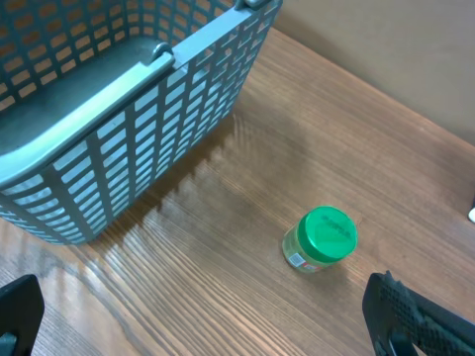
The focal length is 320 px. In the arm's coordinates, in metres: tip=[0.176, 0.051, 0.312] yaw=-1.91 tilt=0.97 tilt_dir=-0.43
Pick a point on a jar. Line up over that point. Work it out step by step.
Jar: at (321, 240)
Where the gripper would land: (166, 339)
Error right in the picture ≈ 0.171 m
Error up in the picture ≈ 0.102 m
Picture right, in the arm's axes = (cos(yaw), sin(yaw)) = (cos(-1.91), sin(-1.91)) = (-0.333, -0.943)
Picture up, in the arm's axes = (-sin(yaw), cos(yaw)) = (0.943, -0.333)
Move = error right × picture right + error up × picture up = 0.171 × (-0.333, -0.943) + 0.102 × (0.943, -0.333) = (0.039, -0.195) m
Goal = tip + move = (0.176, 0.051) + (0.039, -0.195) = (0.215, -0.144) m
Distance to move = √(0.039² + (-0.195)²) = 0.199 m
Lined up before the move (within 0.02 m)? 0.199 ≥ 0.02, so no
